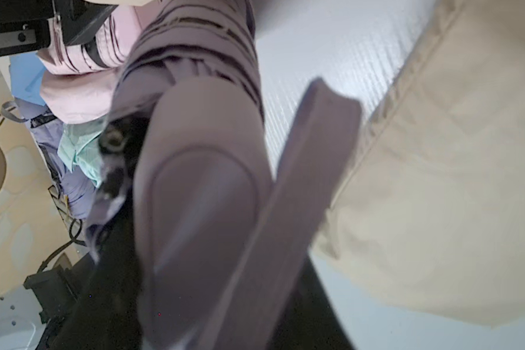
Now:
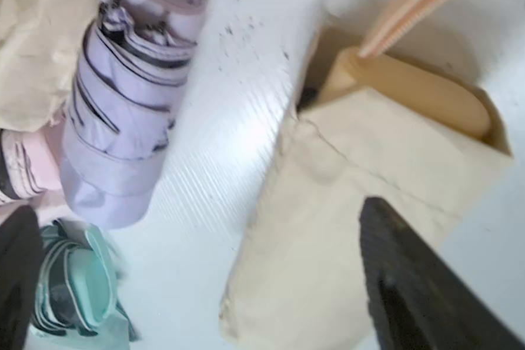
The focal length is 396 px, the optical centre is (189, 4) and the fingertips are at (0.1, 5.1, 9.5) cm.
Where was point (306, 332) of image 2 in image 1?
[443, 271]
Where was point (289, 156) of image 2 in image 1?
[468, 9]
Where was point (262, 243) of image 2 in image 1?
[396, 142]
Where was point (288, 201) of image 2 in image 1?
[457, 78]
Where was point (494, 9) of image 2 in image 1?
out of view
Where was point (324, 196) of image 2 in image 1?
out of view
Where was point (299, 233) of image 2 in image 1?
[464, 129]
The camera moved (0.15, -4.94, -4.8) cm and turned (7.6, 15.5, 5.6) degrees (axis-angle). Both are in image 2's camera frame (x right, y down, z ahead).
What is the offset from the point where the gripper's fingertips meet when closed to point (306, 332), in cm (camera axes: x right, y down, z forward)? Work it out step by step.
Match in image 1: (443, 271)
Lens distortion: small
Corrected for the turn = (443, 271) rotated by (-7.6, -15.5, -5.6) degrees = (352, 290)
Parallax in x = 352 - 306 = 46 px
Pixels from centre = 352 - 189 = 163 px
Depth = (focal length * move right - pixels from centre * move ahead) / parallax = (396 * 0.15 - 163 * (-4.8)) / 46 = (59.4 - (-782.4)) / 46 = 841.8 / 46 = 18.3 cm
Right of the camera: about 5.4 cm
Down from the camera: about 14.2 cm
Offset = (right, down, depth) - fingertips = (5.4, 14.2, 18.3) - (0.1, 5.1, 9.5) = (5.3, 9.1, 8.8) cm
Between the fingers? no
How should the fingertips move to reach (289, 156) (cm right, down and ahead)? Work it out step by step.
Match in image 1: (468, 9)
Lens distortion: small, but non-square pixels can throw off triangulation
Depth by eye: about 16.3 cm
Right of the camera: about 4.1 cm
Down from the camera: about 5.9 cm
Offset = (right, down, depth) - fingertips = (4.1, 5.9, 16.3) - (0.1, 5.1, 9.5) = (4.0, 0.8, 6.8) cm
Between the fingers? no
